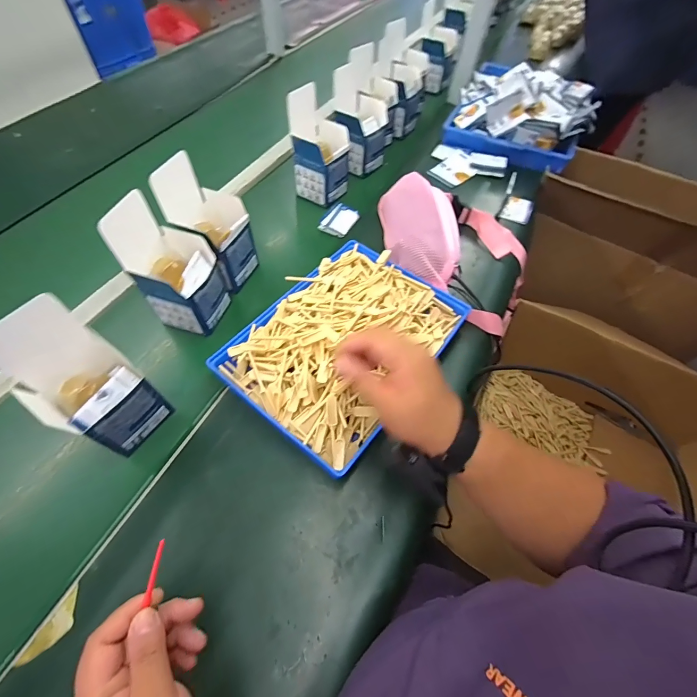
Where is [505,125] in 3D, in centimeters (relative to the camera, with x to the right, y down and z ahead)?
(34.7, -49.5, 78.2)

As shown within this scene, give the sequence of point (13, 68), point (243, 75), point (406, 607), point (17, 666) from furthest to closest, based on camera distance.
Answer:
point (13, 68) → point (243, 75) → point (406, 607) → point (17, 666)

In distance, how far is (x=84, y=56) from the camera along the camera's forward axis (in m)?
1.745

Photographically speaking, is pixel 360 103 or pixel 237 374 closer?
pixel 237 374

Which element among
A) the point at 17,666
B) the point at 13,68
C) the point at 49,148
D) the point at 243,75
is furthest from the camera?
the point at 13,68

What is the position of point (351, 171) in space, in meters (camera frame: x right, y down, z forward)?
(0.005, -0.401, 0.790)

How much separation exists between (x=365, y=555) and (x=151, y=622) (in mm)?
213

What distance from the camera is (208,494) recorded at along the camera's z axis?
0.450 metres

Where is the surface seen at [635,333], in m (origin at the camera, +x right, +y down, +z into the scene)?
(0.790, -0.044, 0.985)

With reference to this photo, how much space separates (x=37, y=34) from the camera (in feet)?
5.202

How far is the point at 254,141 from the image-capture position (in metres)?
1.211

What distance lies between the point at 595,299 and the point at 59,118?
4.991 ft

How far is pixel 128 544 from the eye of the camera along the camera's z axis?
38.9 cm

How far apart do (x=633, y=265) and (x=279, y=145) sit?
912 millimetres

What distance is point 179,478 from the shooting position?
0.441 metres

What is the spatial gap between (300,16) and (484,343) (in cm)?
180.9

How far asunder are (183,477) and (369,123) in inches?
30.63

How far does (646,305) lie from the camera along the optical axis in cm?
92.3

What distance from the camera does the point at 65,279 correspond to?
84.8 centimetres

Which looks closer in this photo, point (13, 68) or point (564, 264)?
point (564, 264)

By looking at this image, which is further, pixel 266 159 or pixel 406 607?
pixel 266 159

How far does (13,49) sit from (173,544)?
7.677 ft

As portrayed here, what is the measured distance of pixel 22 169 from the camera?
84.2 centimetres
